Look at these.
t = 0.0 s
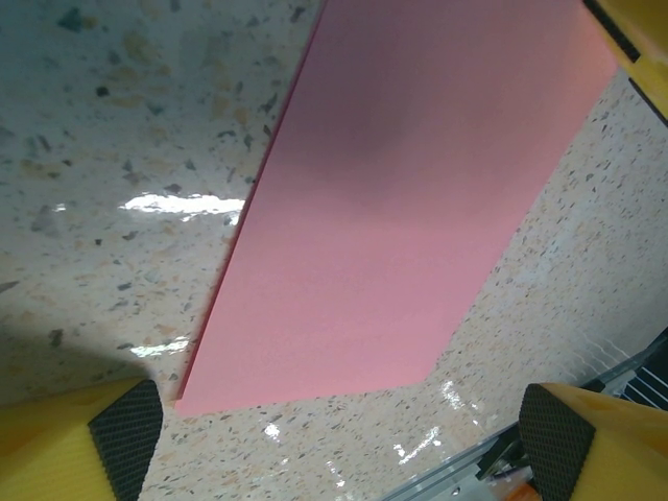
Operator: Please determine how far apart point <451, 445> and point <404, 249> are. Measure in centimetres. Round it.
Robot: ~23 cm
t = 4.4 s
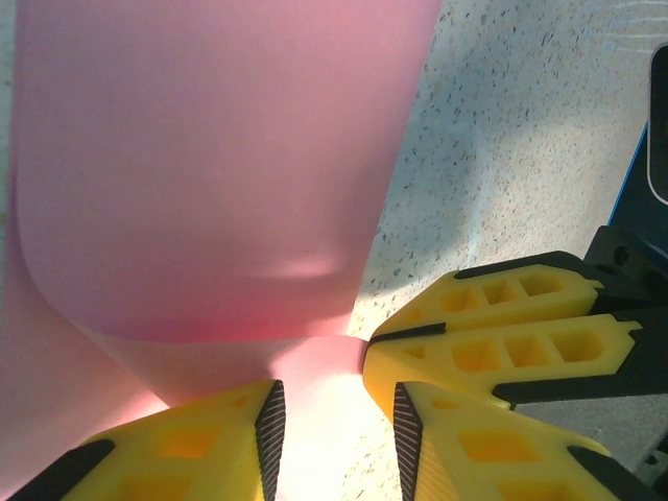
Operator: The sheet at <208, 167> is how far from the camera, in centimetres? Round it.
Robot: ~8 cm
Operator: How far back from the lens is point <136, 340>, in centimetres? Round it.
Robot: ~9 cm
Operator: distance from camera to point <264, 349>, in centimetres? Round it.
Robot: ~12 cm
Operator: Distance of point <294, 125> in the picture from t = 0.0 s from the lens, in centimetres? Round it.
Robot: ~7 cm
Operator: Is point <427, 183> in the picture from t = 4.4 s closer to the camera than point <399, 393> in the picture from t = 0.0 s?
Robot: Yes
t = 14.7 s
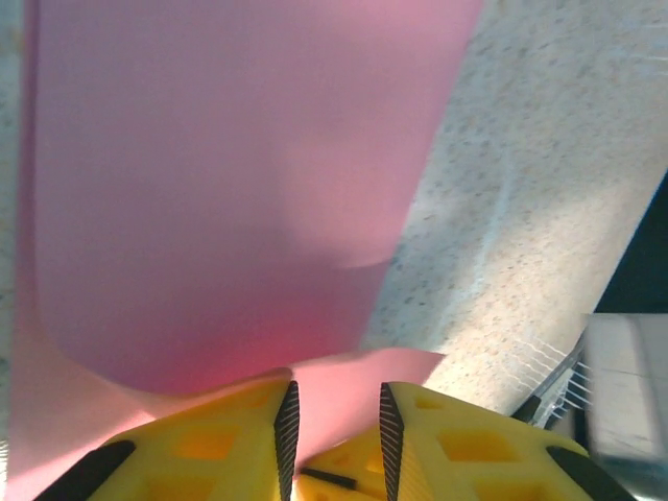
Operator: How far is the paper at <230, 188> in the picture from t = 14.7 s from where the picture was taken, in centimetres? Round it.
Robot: ~8 cm
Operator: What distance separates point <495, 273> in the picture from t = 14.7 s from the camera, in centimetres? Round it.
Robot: ~21 cm
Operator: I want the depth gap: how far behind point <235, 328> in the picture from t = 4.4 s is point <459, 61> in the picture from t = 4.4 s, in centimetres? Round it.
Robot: ~3 cm
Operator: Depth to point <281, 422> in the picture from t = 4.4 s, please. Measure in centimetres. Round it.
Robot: ~9 cm
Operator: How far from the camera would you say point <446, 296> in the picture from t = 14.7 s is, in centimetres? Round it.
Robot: ~18 cm
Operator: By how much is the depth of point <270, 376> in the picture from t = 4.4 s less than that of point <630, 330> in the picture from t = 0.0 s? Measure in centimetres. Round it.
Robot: 27 cm
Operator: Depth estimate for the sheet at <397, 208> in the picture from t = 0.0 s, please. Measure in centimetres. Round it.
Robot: ~10 cm
